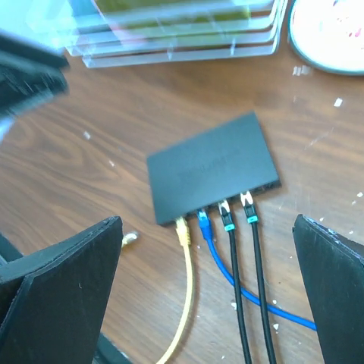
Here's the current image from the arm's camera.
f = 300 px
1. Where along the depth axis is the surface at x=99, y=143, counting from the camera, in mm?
507 millimeters
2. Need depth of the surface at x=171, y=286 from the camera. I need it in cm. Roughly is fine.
36 centimeters
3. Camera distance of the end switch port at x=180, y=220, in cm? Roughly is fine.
37 centimeters
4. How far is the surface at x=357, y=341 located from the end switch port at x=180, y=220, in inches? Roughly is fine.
12 inches
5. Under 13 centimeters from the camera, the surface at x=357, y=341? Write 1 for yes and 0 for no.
1
